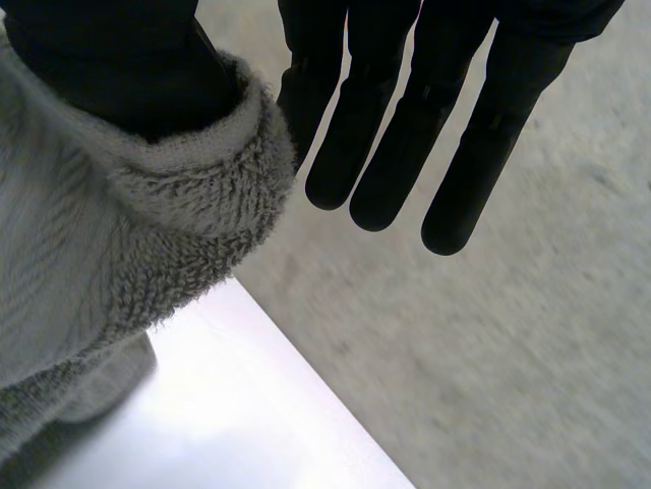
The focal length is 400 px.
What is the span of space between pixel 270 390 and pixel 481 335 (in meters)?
0.351

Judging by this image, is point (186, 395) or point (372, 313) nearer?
point (186, 395)

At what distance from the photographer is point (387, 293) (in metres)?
0.718

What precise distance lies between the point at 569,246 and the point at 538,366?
192mm

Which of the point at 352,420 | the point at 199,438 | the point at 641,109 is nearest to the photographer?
the point at 199,438

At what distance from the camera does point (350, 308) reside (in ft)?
2.441

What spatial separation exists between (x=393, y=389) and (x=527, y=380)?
218 millimetres

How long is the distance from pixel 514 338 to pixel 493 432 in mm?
156

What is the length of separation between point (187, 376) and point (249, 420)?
102 millimetres

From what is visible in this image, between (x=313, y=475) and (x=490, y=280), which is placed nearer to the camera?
(x=313, y=475)

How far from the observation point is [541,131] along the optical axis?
628mm

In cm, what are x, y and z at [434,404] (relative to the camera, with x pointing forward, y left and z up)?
(67.9, -19.2, -27.8)

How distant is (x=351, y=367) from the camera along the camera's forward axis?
0.739m

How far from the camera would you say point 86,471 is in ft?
1.159

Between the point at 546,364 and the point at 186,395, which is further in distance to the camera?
the point at 546,364

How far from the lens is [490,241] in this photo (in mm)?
653

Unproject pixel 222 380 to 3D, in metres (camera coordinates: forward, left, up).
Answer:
(0.560, 0.140, -0.195)

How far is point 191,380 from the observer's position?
51.9 centimetres

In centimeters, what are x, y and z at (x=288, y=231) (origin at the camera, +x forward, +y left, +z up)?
(80.0, 6.7, 1.9)

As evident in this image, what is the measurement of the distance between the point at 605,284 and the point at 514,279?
0.124 m

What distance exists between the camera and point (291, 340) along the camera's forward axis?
0.787 m

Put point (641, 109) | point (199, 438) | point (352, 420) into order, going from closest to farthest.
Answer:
point (199, 438) → point (641, 109) → point (352, 420)

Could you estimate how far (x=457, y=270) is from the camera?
0.672 m
